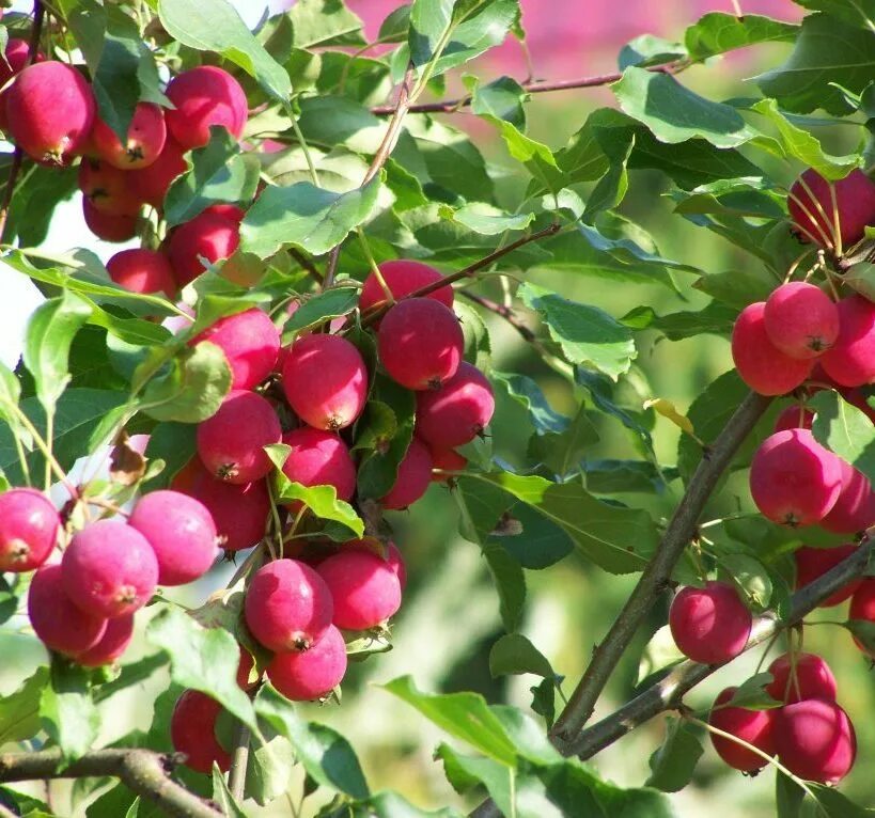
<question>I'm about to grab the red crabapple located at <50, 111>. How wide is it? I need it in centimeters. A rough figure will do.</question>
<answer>Close to 3 centimetres.</answer>
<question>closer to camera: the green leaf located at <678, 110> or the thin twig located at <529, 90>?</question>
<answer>The nearer one is the green leaf.</answer>
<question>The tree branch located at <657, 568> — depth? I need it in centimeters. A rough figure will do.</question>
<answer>I'd estimate 55 centimetres.</answer>
